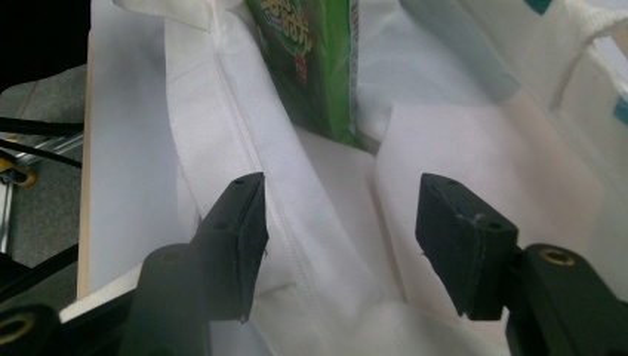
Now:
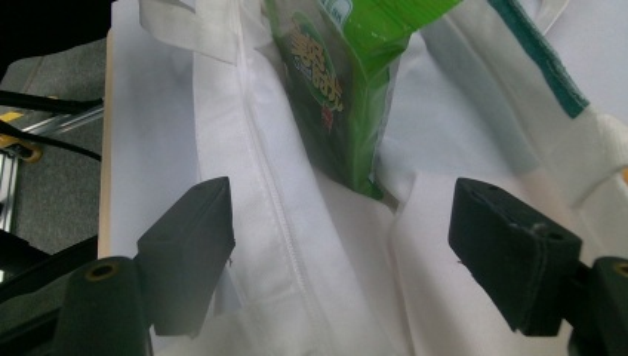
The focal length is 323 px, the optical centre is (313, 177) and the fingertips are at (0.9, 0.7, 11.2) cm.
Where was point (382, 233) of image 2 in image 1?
[365, 179]
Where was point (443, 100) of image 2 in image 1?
[419, 48]
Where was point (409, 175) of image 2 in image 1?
[385, 110]
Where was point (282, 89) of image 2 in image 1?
[257, 51]
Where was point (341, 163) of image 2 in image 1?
[319, 115]
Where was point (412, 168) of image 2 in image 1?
[388, 102]
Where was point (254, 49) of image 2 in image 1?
[225, 11]
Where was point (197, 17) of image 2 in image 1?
out of view
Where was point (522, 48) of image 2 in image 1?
out of view
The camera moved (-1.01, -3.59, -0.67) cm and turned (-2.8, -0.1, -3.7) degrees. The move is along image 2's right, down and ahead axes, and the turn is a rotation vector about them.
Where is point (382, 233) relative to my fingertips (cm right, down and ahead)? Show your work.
Same point in image 1: (365, 179)
Lens distortion: small
With the camera's turn undone = (365, 179) rotated by (2.8, 0.1, 3.7) degrees = (366, 167)
Disparity in y = 167 - 233 = -66 px
Pixels from centre = 167 - 177 = -10 px
Depth = (focal length · move down - pixels from centre · move ahead) / disparity = (323 · (-3.59) - (-10) · (-0.67)) / (-66) = (-1159.57 - 6.7) / (-66) = -1166.27 / (-66) = 17.7 cm
Right of the camera = (x - centre x) · depth / focal length = (382 - 313) · 17.7 / 323 = 3.8 cm
Down from the camera = (y - centre y) · depth / focal length = (233 - 177) · 17.7 / 323 = 3.1 cm
From the fingertips = (right, down, depth) - fingertips = (3.8, 3.1, 17.7) - (0.9, 0.7, 11.2) = (2.9, 2.4, 6.5) cm
If I closed now, would that point be between the fingertips? no
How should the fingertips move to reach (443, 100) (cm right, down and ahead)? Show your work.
Same point in image 1: (419, 48)
Lens distortion: small
With the camera's turn undone = (419, 48) rotated by (2.8, 0.1, 3.7) degrees = (431, 37)
Disparity in y = 37 - 100 = -63 px
Pixels from centre = 37 - 177 = -140 px
Depth = (focal length · move down - pixels from centre · move ahead) / disparity = (323 · (-3.59) - (-140) · (-0.67)) / (-63) = (-1159.57 - 93.8) / (-63) = -1253.37 / (-63) = 19.9 cm
Right of the camera = (x - centre x) · depth / focal length = (443 - 313) · 19.9 / 323 = 8.0 cm
Down from the camera = (y - centre y) · depth / focal length = (100 - 177) · 19.9 / 323 = -4.7 cm
From the fingertips = (right, down, depth) - fingertips = (8.0, -4.7, 19.9) - (0.9, 0.7, 11.2) = (7.1, -5.4, 8.7) cm
If I closed now, would that point be between the fingertips? no
